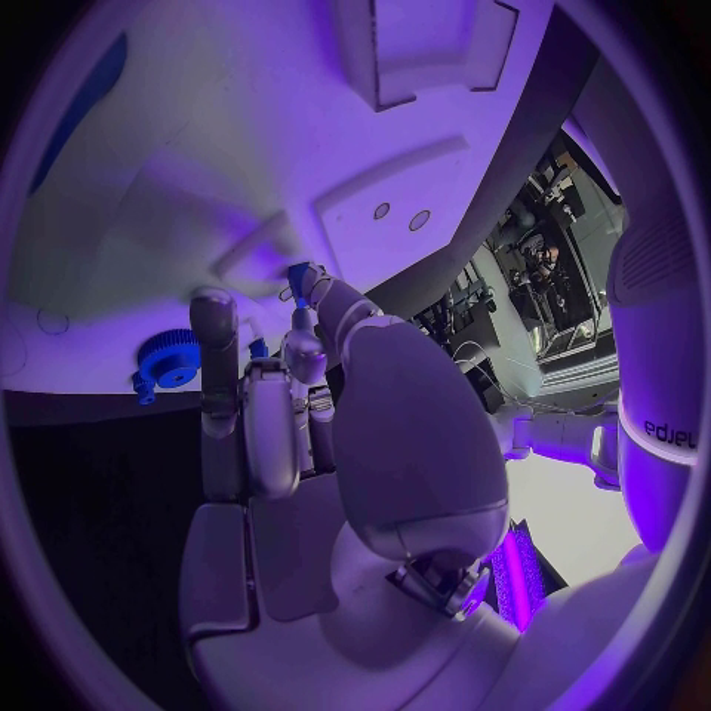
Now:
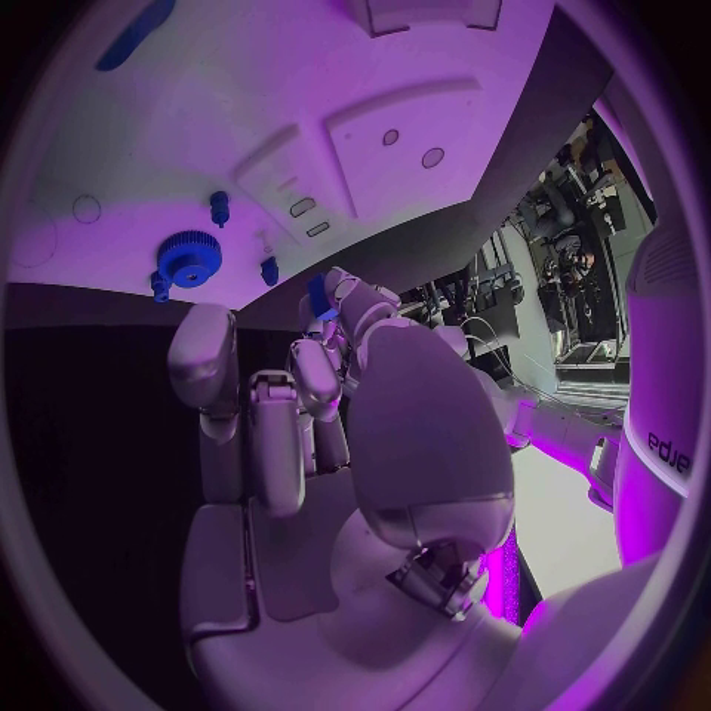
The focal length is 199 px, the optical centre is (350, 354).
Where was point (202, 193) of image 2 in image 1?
[182, 292]
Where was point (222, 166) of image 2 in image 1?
[203, 263]
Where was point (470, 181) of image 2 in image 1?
[449, 228]
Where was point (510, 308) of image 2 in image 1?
[487, 321]
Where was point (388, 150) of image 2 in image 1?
[378, 223]
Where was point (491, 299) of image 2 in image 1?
[467, 317]
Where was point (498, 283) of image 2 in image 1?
[472, 300]
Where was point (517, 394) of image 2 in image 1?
[511, 412]
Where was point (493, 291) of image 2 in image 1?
[469, 308]
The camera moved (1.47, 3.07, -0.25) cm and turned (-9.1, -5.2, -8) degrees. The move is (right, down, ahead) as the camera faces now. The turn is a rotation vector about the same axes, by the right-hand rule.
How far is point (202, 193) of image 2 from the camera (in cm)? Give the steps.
Same point in image 1: (182, 292)
Lens distortion: too large to triangulate
Estimated depth ≈ 9.6 cm
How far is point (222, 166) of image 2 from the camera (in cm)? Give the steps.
Same point in image 1: (203, 263)
Lens distortion: too large to triangulate
Estimated depth ≈ 8.9 cm
